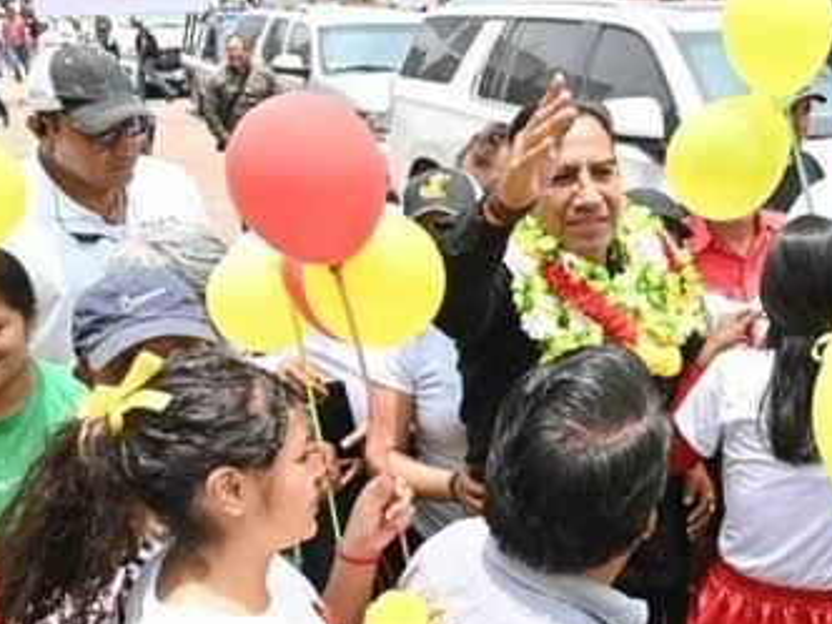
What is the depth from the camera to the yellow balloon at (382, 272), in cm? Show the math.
Edges: (315, 328), (436, 246)
Physical size across the line of sight ≈ 30.7 cm
Size in pixels = √((436 − 315)² + (328 − 246)²) = 146 px
Focal length ≈ 1130 px
Distance = focal length × physical size / size in pixels = 1130 × 30.7 / 146 = 237.6 cm
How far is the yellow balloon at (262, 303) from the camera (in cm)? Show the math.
Edges: (239, 237), (283, 354)
Physical size across the line of sight ≈ 29.1 cm
Size in pixels = √((283 − 239)² + (354 − 237)²) = 125 px
Distance = focal length × physical size / size in pixels = 1130 × 29.1 / 125 = 263.1 cm
